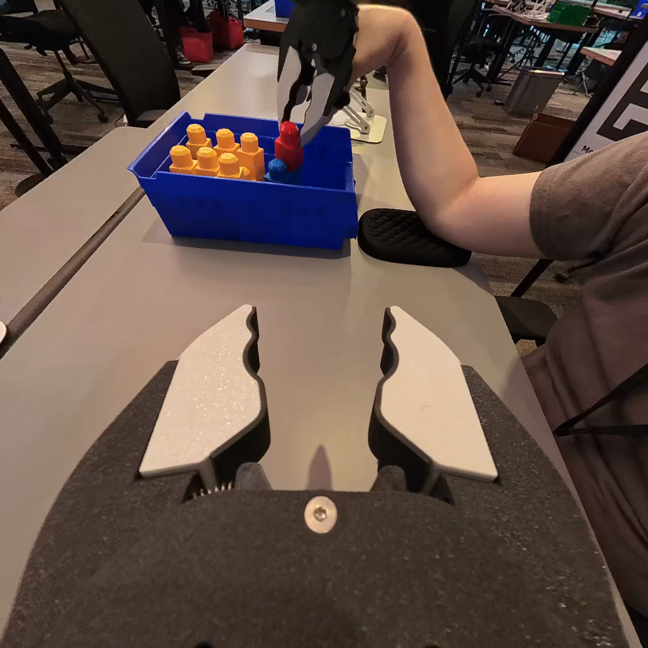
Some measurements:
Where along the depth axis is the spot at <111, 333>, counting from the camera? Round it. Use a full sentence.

In this image, the depth of the spot at <111, 333> is roughly 31 cm.

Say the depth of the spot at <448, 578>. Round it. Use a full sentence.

From the viewpoint of this photo, the spot at <448, 578> is 4 cm away.

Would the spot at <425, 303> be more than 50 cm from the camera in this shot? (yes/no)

no

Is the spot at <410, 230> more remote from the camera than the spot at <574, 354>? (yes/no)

yes

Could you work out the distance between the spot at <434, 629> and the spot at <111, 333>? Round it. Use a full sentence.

The actual distance between the spot at <434, 629> and the spot at <111, 333> is close to 37 cm.

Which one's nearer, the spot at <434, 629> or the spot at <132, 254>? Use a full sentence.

Measured from the camera, the closer of the spot at <434, 629> and the spot at <132, 254> is the spot at <434, 629>.

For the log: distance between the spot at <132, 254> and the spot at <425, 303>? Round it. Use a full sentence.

Measured point to point, the spot at <132, 254> and the spot at <425, 303> are 42 cm apart.

